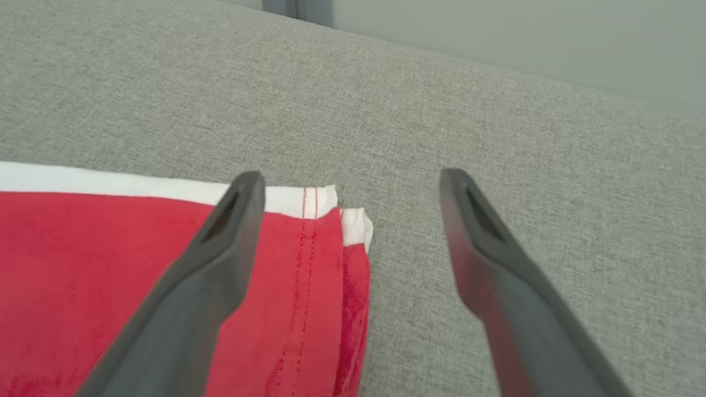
Input: For the log: distance between the surface at [626, 275] and the surface at [92, 80]? I need it in centimeters.
Output: I get 28.3 cm.
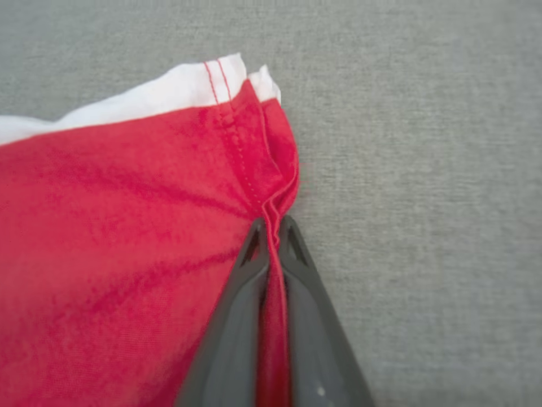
Input: For the log: distance between the surface at [480, 161] and the surface at [525, 159]? I need it in centimeters.
Output: I get 1.7 cm.
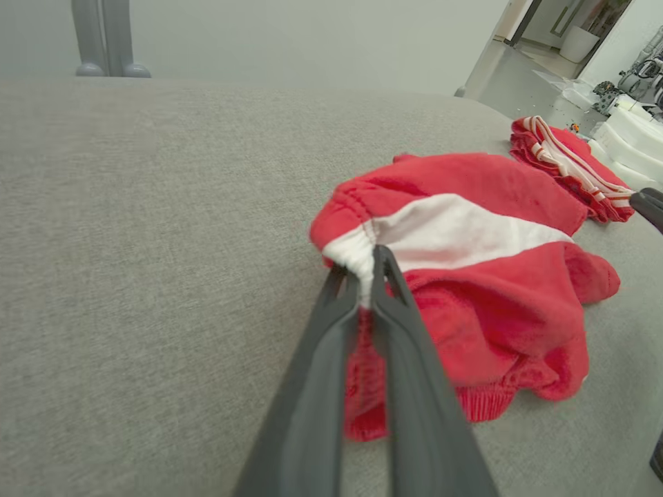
Input: For the log: distance between the garment at pixel [465, 275] and the surface at [220, 119]? I need it in centimeters.
Output: I get 23.6 cm.
